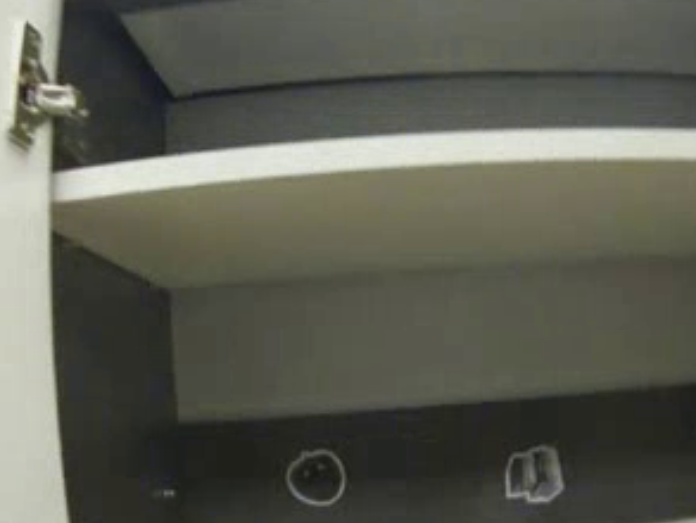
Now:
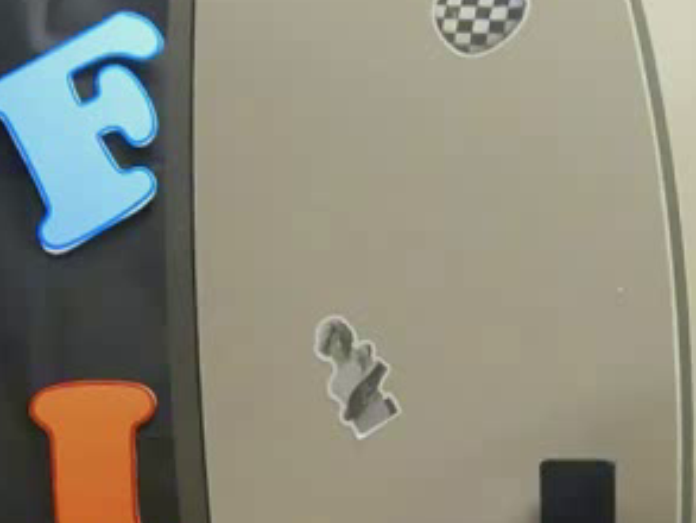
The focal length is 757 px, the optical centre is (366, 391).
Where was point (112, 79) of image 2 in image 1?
hidden
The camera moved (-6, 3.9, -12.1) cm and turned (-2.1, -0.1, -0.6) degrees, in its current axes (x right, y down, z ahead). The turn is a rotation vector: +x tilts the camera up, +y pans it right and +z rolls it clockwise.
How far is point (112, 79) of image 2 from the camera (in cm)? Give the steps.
Match in image 1: hidden, so can't triangulate
Estimated depth ≈ 85.3 cm
